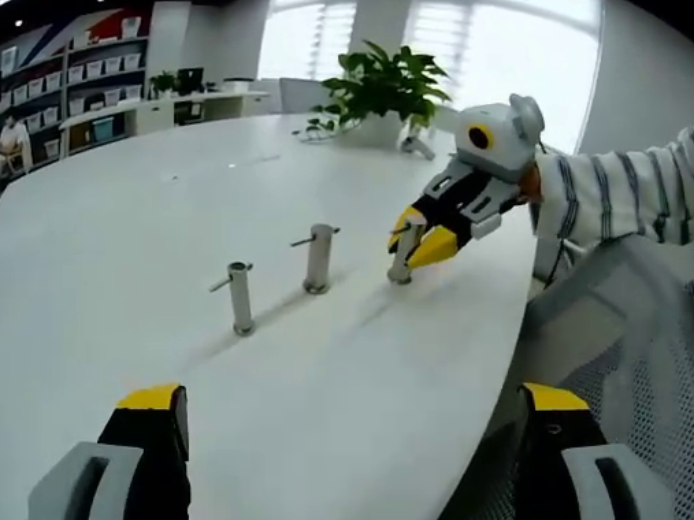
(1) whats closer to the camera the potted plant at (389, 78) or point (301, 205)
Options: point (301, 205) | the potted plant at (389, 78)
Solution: point (301, 205)
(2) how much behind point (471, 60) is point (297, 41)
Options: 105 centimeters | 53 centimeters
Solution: 105 centimeters
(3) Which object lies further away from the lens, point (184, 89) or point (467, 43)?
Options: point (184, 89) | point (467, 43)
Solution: point (184, 89)
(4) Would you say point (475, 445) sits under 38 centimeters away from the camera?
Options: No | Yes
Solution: Yes
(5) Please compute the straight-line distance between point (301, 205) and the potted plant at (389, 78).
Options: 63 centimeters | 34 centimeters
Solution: 63 centimeters
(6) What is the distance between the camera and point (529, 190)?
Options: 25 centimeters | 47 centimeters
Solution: 25 centimeters
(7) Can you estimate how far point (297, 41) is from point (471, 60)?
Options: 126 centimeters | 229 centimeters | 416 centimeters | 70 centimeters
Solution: 229 centimeters
